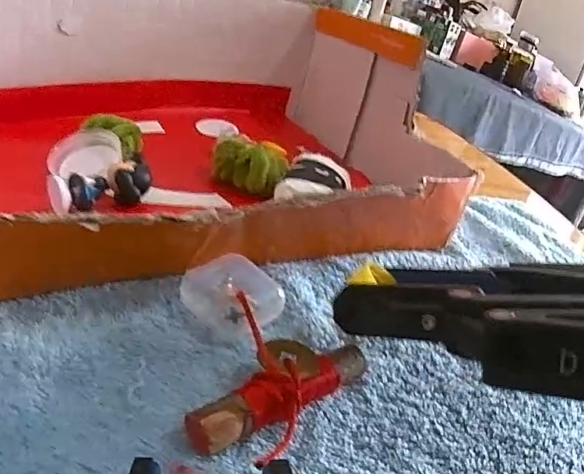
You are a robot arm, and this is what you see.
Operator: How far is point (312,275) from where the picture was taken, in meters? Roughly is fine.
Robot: 0.23
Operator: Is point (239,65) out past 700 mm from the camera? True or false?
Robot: false
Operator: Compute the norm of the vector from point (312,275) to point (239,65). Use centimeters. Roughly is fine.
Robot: 23
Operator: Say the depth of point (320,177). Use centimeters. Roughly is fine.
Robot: 26
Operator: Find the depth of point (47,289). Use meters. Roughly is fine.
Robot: 0.17
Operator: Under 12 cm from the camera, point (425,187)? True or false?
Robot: false
